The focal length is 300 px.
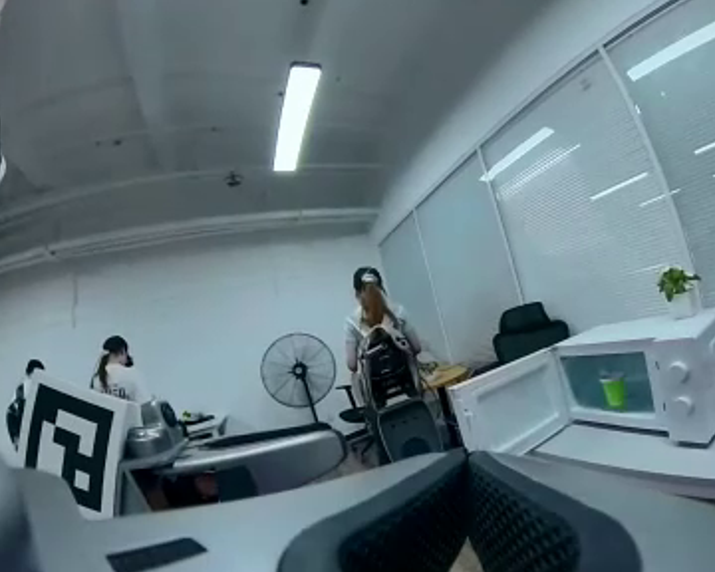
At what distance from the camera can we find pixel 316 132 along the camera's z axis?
372.9cm

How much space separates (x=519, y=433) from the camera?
2.207 feet

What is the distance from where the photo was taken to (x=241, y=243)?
4132 mm

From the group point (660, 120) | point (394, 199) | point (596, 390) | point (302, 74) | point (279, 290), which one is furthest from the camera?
point (279, 290)

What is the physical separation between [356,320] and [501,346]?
1.010m

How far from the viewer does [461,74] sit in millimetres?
2195

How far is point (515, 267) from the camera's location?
6.383ft

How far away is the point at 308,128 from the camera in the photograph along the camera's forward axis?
364.4cm

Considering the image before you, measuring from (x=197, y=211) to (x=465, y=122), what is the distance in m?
3.452

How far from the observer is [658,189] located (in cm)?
92.5

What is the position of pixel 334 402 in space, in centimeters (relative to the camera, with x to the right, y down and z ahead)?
(-34.4, 148.6, 384.6)

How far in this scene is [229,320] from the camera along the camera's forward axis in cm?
390.3

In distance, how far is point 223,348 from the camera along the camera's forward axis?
3814mm

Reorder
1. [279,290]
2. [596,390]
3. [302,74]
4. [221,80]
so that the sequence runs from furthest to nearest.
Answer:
[279,290] → [221,80] → [302,74] → [596,390]

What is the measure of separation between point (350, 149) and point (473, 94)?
91.15 inches

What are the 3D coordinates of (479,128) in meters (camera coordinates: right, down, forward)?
(0.891, -1.282, 2.089)

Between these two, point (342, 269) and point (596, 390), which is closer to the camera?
point (596, 390)

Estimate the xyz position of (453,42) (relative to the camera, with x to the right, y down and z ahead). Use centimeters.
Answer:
(69.7, -222.5, 220.8)

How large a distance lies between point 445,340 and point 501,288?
3.423ft

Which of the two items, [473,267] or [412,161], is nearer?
[473,267]

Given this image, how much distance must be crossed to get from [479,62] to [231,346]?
400.5cm

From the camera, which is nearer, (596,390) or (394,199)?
(596,390)

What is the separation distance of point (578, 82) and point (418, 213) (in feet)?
6.762
